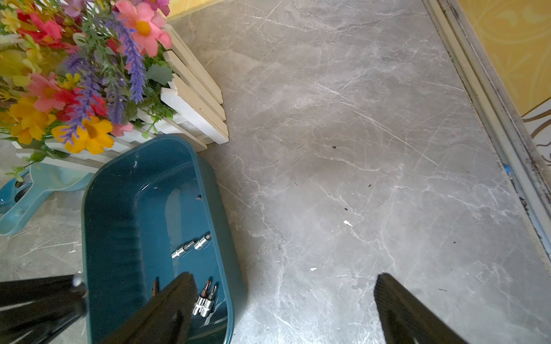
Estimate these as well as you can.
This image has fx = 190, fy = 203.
Operator: Please report the distance between the lens and the point at (376, 260). Round it. Write numbers in words.
Robot: Twenty-three centimetres.
Operator: Which object has the greater depth, the point at (426, 26) or the point at (90, 134)?
Robot: The point at (426, 26).
Operator: How far does the camera sit from the point at (127, 46)? Round it. Write numbers in words.
Robot: Twelve centimetres.
Operator: What's the depth of the point at (277, 167) in this frame? Round it. Write numbers in words.
Robot: Twenty-eight centimetres.
